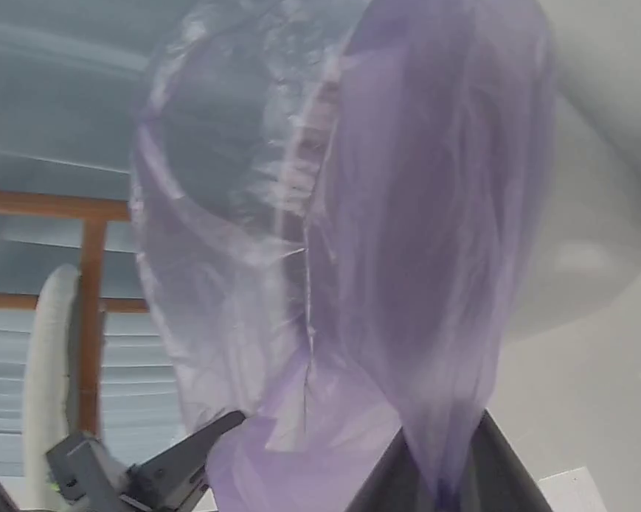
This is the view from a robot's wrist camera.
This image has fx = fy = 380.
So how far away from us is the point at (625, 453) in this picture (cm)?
About 24.1 centimetres
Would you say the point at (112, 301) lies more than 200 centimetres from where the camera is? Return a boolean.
False
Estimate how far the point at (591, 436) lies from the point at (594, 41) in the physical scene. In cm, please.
About 39.7 centimetres
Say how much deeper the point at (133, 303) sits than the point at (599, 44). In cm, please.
About 46.4 centimetres
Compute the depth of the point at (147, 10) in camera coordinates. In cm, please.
About 39.8 centimetres
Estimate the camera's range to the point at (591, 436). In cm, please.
About 27.2 centimetres
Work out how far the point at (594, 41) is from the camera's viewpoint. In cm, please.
About 27.8 centimetres
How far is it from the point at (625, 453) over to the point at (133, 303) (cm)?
About 78.9 centimetres
